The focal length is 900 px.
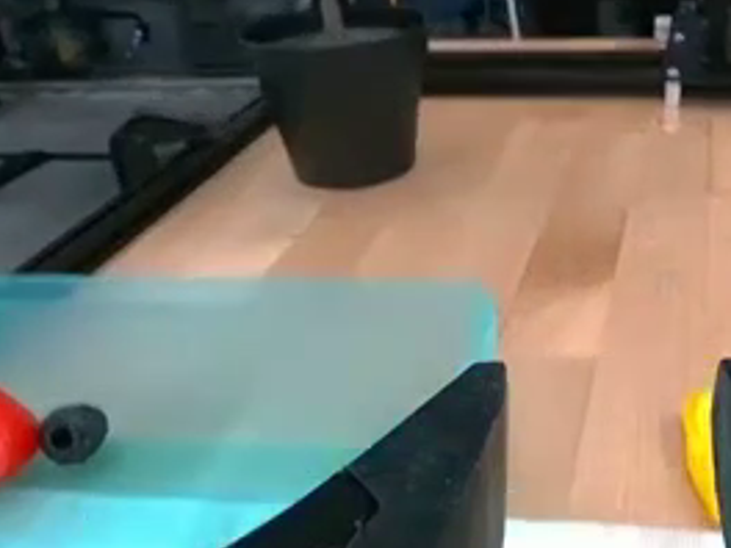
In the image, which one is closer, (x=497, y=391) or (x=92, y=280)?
(x=497, y=391)

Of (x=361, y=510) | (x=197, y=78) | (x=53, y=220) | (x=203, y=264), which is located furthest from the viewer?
(x=197, y=78)

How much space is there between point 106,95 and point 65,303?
3852 millimetres

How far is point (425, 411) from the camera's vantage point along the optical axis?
0.091 metres

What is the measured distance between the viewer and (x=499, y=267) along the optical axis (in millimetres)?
479

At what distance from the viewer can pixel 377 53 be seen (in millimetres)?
553

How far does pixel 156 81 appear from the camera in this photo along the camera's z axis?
12.917ft

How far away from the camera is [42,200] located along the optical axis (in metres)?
3.097

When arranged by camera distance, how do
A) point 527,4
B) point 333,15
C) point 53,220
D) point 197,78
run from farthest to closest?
point 197,78
point 53,220
point 527,4
point 333,15

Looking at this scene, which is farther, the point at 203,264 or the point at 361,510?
the point at 203,264

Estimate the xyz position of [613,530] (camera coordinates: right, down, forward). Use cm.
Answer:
(8.3, 8.6, 29.3)

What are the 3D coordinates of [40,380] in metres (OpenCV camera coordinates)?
(-0.128, 0.043, 0.394)

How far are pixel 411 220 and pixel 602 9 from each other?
60.9cm

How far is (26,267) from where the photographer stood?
50.9cm

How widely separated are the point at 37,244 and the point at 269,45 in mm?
2380

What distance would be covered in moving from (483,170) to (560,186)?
0.201ft

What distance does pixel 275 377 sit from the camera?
1.183 ft

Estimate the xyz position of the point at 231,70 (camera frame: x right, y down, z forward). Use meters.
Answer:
(-0.526, -0.828, 3.780)

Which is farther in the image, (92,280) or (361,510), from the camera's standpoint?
(92,280)

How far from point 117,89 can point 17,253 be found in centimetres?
145.6

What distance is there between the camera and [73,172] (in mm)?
3312

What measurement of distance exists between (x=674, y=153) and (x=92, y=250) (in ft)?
1.214

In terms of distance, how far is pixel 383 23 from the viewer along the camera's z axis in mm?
623
